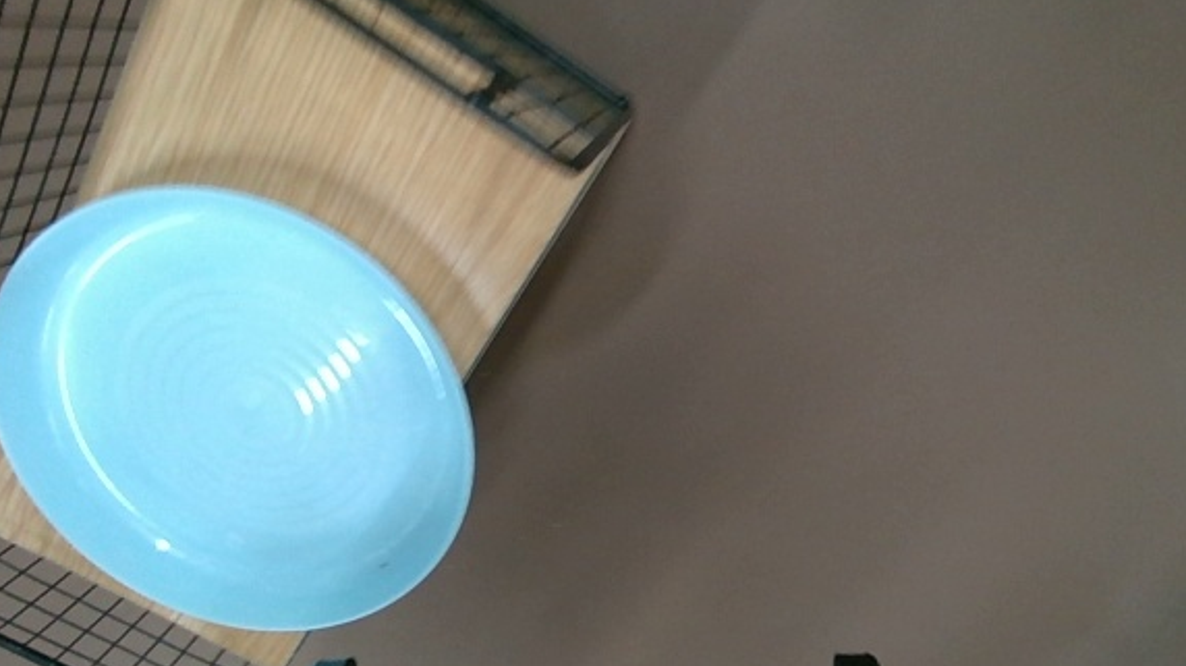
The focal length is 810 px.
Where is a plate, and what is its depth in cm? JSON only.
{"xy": [233, 413], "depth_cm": 31.2}
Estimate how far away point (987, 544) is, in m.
0.51
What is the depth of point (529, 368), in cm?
47.7
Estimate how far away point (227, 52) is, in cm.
26.8
